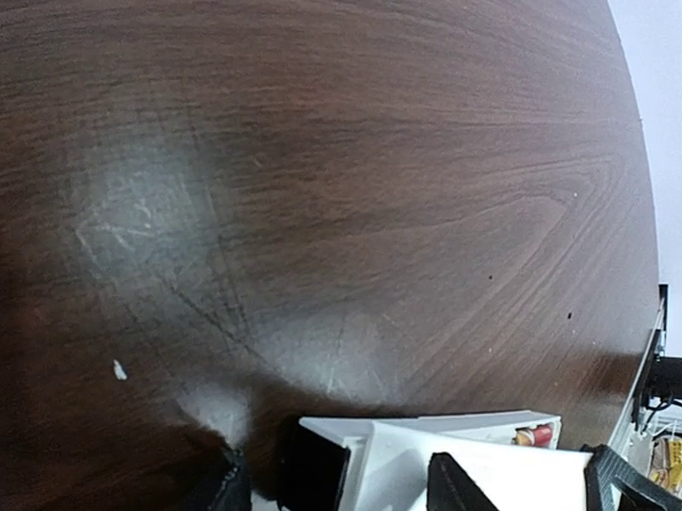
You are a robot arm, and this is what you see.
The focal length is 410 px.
[INFO] the spot at pixel (42,6) compared to the spot at pixel (639,361), nearer: spot at pixel (42,6)
[INFO] the spot at pixel (63,419)/the spot at pixel (618,447) closer to camera: spot at pixel (63,419)
[INFO] nearer the camera, the spot at pixel (379,401) or the spot at pixel (151,500): spot at pixel (151,500)
[INFO] the spot at pixel (639,361)–the spot at pixel (618,447) distance (centimeters): 13
[INFO] distance from camera to the spot at pixel (506,423) (centimeters): 15
